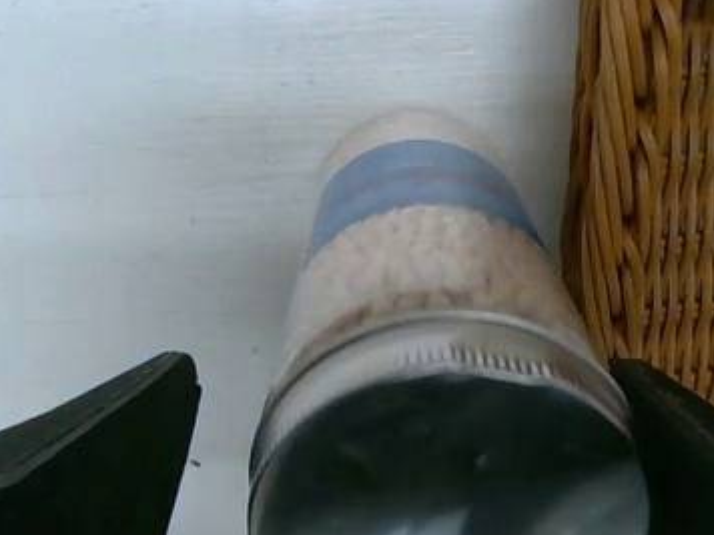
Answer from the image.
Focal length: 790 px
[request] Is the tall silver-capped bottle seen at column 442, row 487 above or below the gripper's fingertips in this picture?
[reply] Below.
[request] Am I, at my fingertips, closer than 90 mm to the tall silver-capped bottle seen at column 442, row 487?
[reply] Yes.
